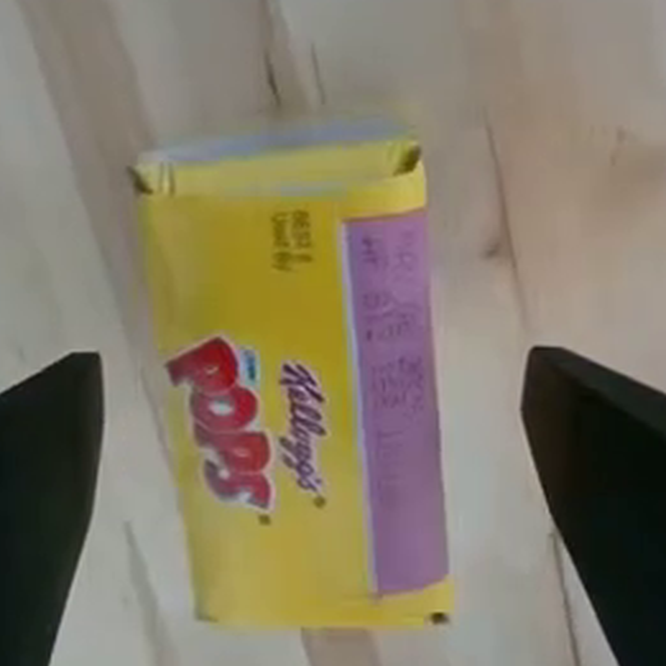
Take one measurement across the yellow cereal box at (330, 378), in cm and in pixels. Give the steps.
Actual size ~ 3.5 cm
Opposite edges: (173, 394), (432, 369)
Size in pixels = sqrt((432 - 173)**2 + (394 - 369)**2) = 260 px
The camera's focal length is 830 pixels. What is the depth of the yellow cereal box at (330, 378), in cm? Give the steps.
Distance from the camera = focal length * actual size / size in pixels = 830 * 3.5 / 260 = 11.2 cm
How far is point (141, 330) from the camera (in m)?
0.245
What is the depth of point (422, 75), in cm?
21.7
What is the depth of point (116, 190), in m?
0.237
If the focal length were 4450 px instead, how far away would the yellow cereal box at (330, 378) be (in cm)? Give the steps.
Distance from the camera = focal length * actual size / size in pixels = 4450 * 3.5 / 260 = 59.9 cm
